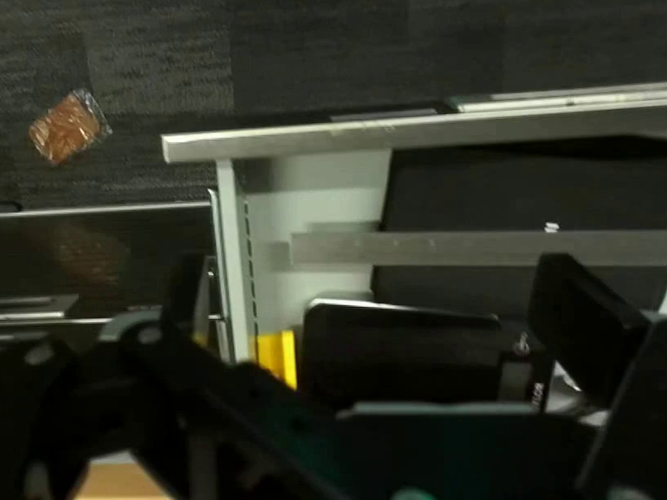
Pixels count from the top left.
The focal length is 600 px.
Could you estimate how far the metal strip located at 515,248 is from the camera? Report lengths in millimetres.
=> 443 millimetres
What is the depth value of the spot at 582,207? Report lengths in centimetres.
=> 45.4 centimetres
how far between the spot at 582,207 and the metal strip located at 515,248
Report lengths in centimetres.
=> 5.9 centimetres
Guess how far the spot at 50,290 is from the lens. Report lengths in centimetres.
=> 75.8 centimetres
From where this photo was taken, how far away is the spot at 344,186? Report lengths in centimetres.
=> 45.5 centimetres
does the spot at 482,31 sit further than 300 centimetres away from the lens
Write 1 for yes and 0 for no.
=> 0
